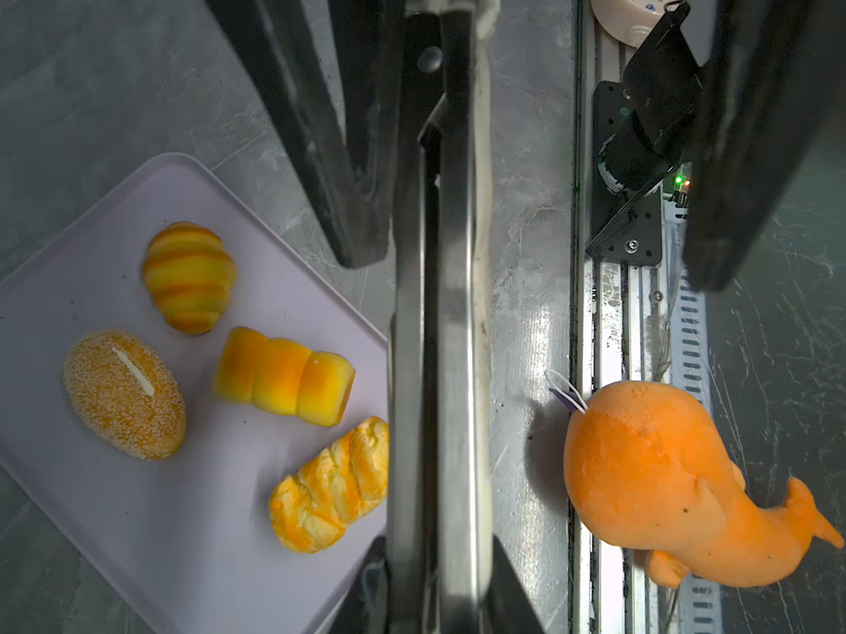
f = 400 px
[request] If the photo were mistakenly rotated 180 degrees and then flipped left-to-right, which side of centre would the lilac tray seen at (x=35, y=319) be on, left or right?
[reply] left
[request] Which side of the speckled bun seen at (x=123, y=395), left or right as the camera sees it, would you poke so that it slides closer to the twisted roll seen at (x=328, y=486)?
[reply] left
[request] Turn this picture upside down. Is the speckled bun seen at (x=123, y=395) then on the right or left of the twisted roll seen at (x=328, y=486)?
[reply] right
[request] From which side should air be blown at the lilac tray seen at (x=35, y=319) to move it toward the photo's middle, right or left?
[reply] left
[request] If a scanner read this picture from top to bottom, which of the blocky loaf seen at (x=285, y=376) or the twisted roll seen at (x=328, y=486) would get scanned last?
[reply] the twisted roll
[request] If you cut the picture in two and binned the half with the striped croissant seen at (x=188, y=277), which half, right or left, did you bin?
[reply] left
